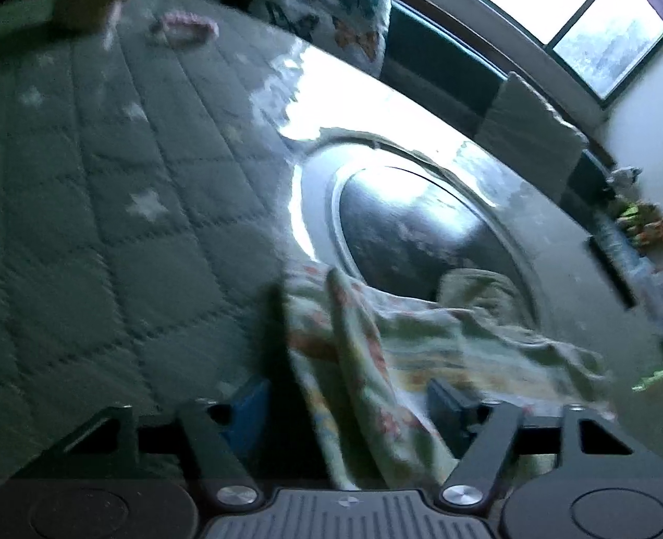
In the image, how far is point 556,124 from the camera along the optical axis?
164.4 centimetres

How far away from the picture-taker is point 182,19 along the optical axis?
354mm

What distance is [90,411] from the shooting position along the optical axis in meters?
0.13

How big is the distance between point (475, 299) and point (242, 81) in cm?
29.7

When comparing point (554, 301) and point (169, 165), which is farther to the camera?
point (554, 301)

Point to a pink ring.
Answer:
(182, 24)

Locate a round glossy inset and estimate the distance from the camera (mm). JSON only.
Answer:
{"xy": [414, 226], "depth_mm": 330}

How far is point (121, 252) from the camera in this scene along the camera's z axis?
0.586 feet

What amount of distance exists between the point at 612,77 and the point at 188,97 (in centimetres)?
321.5

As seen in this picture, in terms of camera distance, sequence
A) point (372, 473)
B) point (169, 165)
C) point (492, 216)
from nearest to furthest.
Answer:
1. point (372, 473)
2. point (169, 165)
3. point (492, 216)

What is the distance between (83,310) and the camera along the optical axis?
15.1cm

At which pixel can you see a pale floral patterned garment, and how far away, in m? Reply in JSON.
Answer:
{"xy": [378, 341], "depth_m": 0.180}

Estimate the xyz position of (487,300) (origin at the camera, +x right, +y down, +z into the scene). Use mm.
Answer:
(120, 23, 283)

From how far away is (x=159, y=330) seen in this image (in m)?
0.17

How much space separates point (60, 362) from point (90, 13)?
356 millimetres

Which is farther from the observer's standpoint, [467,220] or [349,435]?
[467,220]

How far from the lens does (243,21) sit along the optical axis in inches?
18.63

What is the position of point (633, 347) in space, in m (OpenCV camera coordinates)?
(0.475, 0.118, 0.466)

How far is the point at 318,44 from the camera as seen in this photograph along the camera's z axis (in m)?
1.34

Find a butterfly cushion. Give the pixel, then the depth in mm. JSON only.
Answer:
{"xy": [331, 23], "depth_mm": 1343}

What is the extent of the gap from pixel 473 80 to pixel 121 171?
1896 mm
